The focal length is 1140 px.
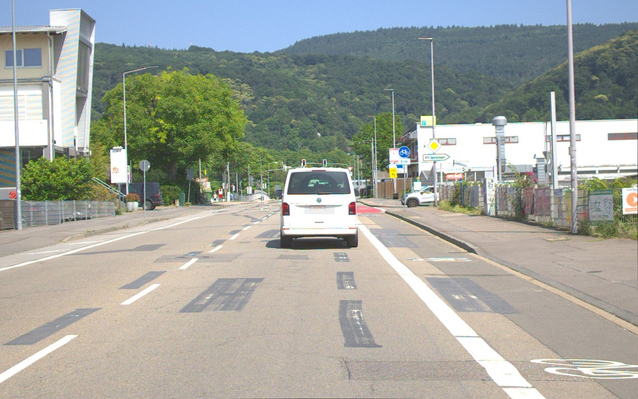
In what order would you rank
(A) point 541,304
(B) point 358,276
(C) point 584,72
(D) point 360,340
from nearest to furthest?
(D) point 360,340 < (A) point 541,304 < (B) point 358,276 < (C) point 584,72

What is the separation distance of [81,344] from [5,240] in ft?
84.2

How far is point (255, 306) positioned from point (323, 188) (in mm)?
12582

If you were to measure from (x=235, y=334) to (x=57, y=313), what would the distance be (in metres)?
3.29

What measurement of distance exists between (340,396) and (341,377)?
0.85m

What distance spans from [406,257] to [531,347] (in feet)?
42.3

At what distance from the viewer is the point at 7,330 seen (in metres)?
12.2

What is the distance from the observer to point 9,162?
230 ft

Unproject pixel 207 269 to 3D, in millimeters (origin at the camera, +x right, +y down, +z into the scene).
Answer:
(-1968, 1319, 20394)

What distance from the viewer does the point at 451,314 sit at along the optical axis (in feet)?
44.1

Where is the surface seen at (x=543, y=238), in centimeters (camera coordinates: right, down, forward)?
(544, 102, 2731)

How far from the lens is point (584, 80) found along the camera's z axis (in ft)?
92.6

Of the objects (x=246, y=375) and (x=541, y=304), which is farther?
(x=541, y=304)

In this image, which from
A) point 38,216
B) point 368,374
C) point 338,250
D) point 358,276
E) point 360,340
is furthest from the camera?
point 38,216

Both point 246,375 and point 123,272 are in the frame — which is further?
point 123,272

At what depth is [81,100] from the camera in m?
72.7

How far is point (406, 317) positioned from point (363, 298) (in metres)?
2.10

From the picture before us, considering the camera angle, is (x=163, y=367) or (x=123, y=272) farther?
(x=123, y=272)

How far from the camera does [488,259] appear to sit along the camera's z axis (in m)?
23.3

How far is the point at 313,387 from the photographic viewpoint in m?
8.65

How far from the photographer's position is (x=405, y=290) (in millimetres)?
16345

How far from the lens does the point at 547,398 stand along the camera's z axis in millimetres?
8239

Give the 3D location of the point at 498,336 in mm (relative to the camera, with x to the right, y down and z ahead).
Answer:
(1861, 1433, 11658)
